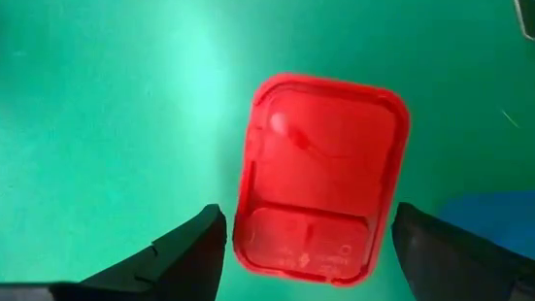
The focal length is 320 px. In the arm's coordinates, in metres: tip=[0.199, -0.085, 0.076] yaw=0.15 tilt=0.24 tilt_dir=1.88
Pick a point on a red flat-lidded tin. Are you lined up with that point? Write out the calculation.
Red flat-lidded tin: at (320, 178)
Spot straight below the gripper: (308, 220)
Error right in the picture: about 0.004 m
Error up in the picture: about 0.017 m
Picture right, in the arm's axes = (cos(yaw), sin(yaw)) = (cos(0.15), sin(0.15)) = (0.989, 0.149)
Picture up, in the arm's axes = (-sin(yaw), cos(yaw)) = (-0.149, 0.989)
Move = error right * picture right + error up * picture up = 0.004 * (0.989, 0.149) + 0.017 * (-0.149, 0.989) = (0.001, 0.017) m
New position = tip + move = (0.199, -0.085) + (0.001, 0.017) = (0.200, -0.068) m
Distance to move = sqrt(0.001^2 + 0.017^2) = 0.017 m
Lined up (within 0.02 m)? 0.017 < 0.02, so yes
